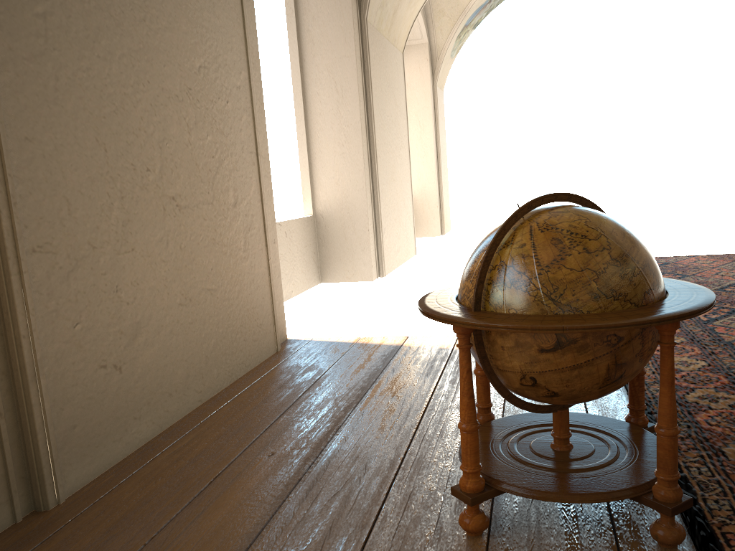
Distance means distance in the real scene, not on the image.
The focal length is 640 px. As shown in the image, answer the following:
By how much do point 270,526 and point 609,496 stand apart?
151 centimetres

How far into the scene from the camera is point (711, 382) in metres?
4.38

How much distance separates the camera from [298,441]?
3968 millimetres

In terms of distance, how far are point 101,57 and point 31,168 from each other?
0.97 m

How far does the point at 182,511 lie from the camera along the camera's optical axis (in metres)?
3.19

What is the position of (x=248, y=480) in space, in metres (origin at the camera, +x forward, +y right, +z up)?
(3.48, -0.65, -1.05)

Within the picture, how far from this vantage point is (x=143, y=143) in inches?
166

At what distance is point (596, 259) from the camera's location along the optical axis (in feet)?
8.26

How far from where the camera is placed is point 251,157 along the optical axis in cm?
585

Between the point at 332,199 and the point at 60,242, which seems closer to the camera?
the point at 60,242

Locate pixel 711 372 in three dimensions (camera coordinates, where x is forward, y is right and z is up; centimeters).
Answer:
(458, 248, -61)

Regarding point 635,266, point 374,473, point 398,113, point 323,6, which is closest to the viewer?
point 635,266

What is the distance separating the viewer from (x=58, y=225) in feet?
11.3

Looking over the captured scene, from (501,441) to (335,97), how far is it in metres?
7.97

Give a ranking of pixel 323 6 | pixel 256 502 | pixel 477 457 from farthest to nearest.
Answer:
pixel 323 6 > pixel 256 502 > pixel 477 457

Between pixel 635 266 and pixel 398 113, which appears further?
pixel 398 113

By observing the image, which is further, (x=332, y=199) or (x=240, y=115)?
(x=332, y=199)

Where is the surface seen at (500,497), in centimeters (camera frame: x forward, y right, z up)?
(308, 64, -101)

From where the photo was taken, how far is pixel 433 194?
1779 cm

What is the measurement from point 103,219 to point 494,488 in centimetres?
270

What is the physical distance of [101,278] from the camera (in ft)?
12.4

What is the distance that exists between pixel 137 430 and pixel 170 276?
1.08 metres

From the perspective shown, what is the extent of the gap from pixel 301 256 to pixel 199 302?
5.01 metres
